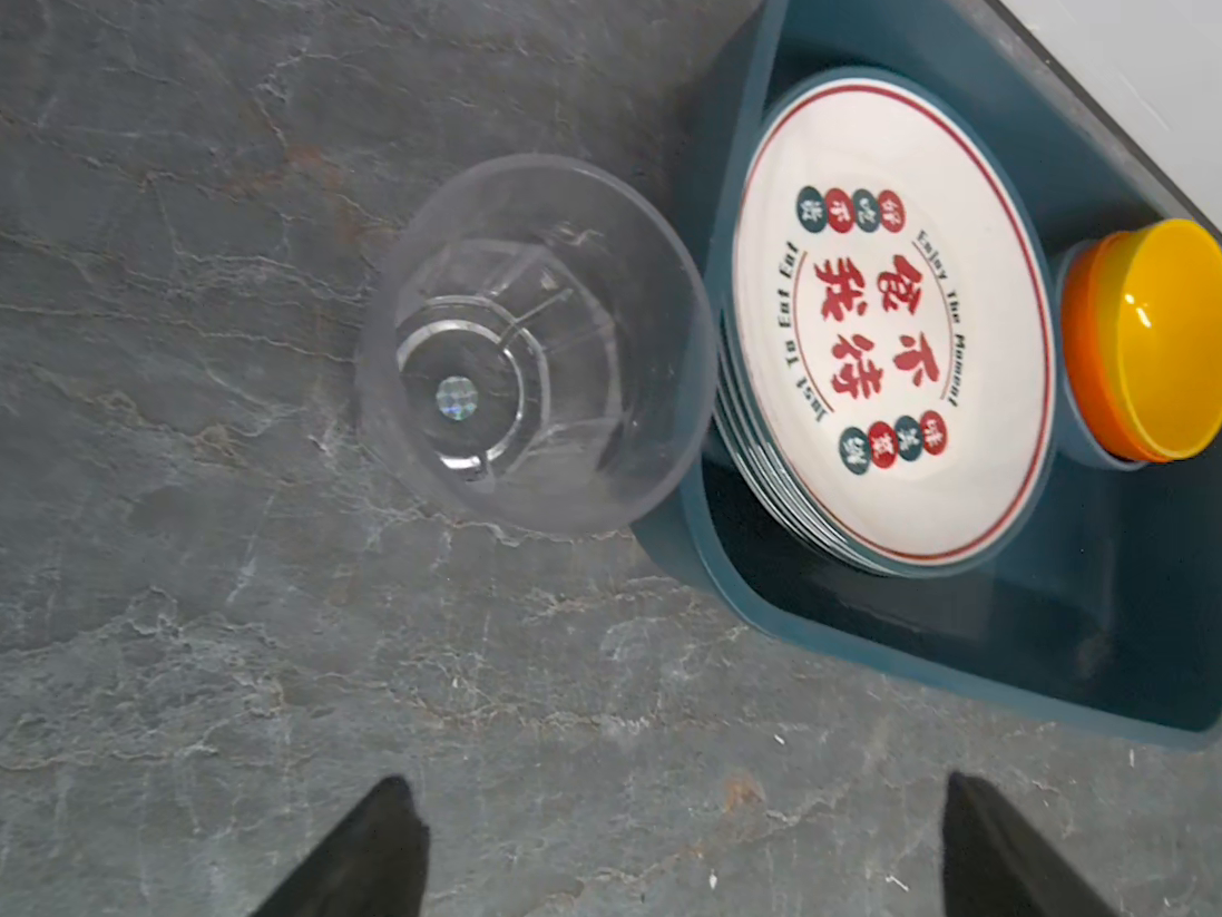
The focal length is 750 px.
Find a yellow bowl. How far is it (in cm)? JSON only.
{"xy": [1164, 284], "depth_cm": 40.0}
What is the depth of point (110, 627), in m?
0.19
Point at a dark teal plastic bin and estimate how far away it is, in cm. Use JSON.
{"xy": [1089, 628], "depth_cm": 41.9}
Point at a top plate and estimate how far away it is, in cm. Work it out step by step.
Pixel: (889, 290)
Endpoints: (891, 76), (891, 561)
Size in the image = 561 − 76 = 485 px
Physical size ≈ 19.4 cm
Depth = focal length × physical size ÷ size in the image = 750 × 19.4 ÷ 485 = 30.0 cm
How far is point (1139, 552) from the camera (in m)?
0.42
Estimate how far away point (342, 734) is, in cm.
21.7
